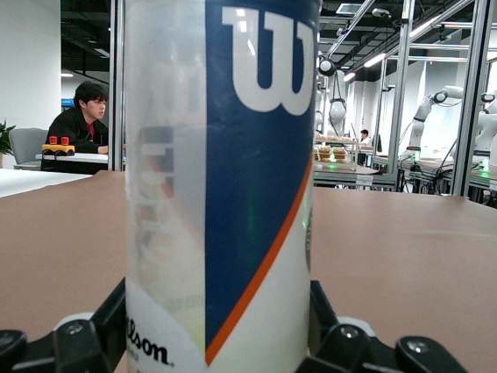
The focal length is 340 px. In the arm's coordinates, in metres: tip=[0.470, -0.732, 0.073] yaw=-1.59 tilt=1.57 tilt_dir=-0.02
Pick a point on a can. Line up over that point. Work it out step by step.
Can: at (223, 173)
Spot straight below the gripper: below the picture
Error right in the picture ≈ 0.002 m
Error up in the picture ≈ -0.062 m (measured in the arm's xy plane; from this camera angle, the point appears above the landing spot)
Picture right, in the arm's axes = (cos(yaw), sin(yaw)) = (cos(-1.59), sin(-1.59)) = (-0.019, -1.000)
Picture up, in the arm's axes = (-sin(yaw), cos(yaw)) = (1.000, -0.019)
Move = error right * picture right + error up * picture up = 0.002 * (-0.019, -1.000) + (-0.062) * (1.000, -0.019) = (-0.062, -0.001) m
Target = tip + move = (0.470, -0.732) + (-0.062, -0.001) = (0.408, -0.733) m
Distance to move = sqrt((-0.062)^2 + (-0.001)^2) = 0.062 m
Lined up before the move (within 0.02 m)? 0.062 >= 0.02, so no
